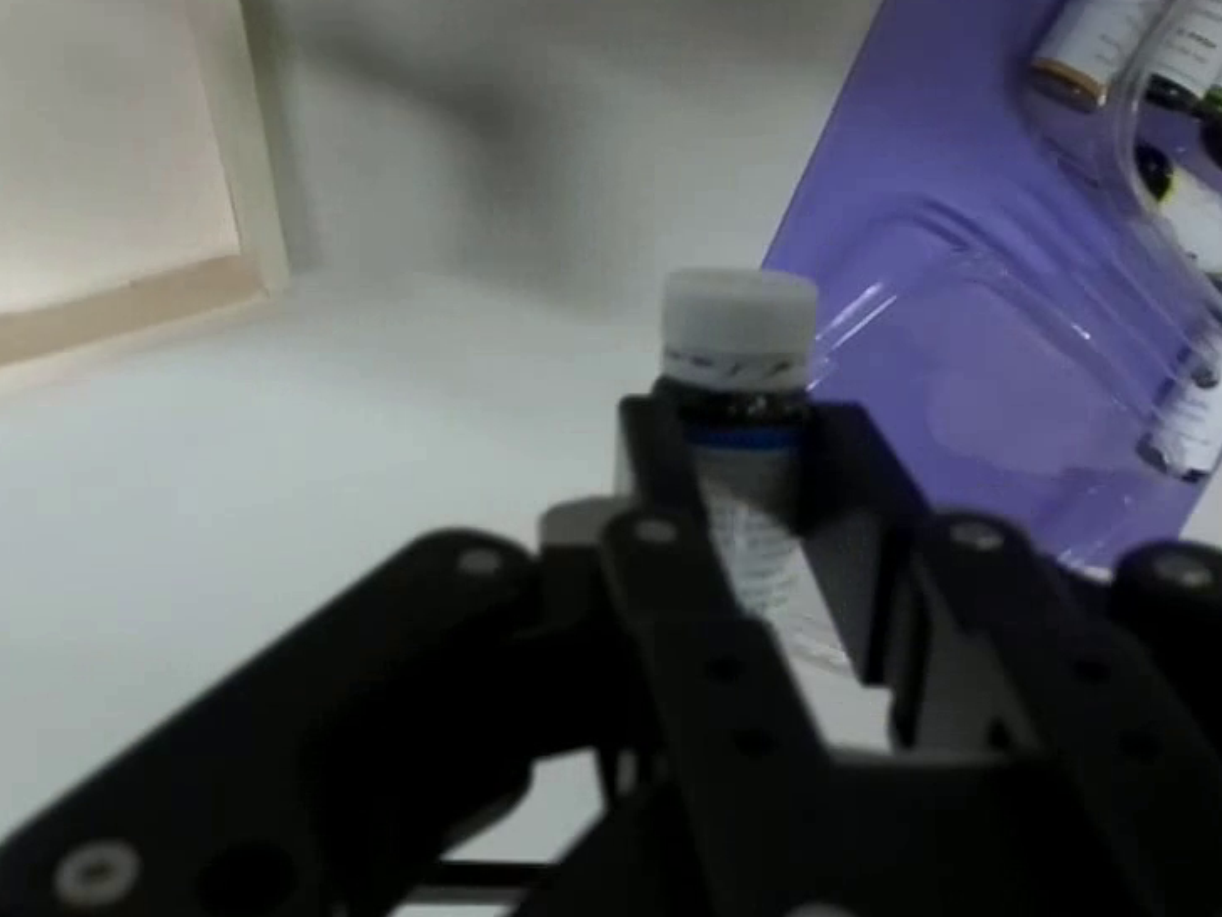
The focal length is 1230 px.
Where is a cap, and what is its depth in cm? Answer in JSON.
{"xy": [741, 311], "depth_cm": 16.8}
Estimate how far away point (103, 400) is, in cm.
29.8
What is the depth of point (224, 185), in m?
0.288
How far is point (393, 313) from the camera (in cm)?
32.1
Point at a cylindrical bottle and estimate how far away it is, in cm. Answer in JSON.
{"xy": [1091, 42], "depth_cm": 35.3}
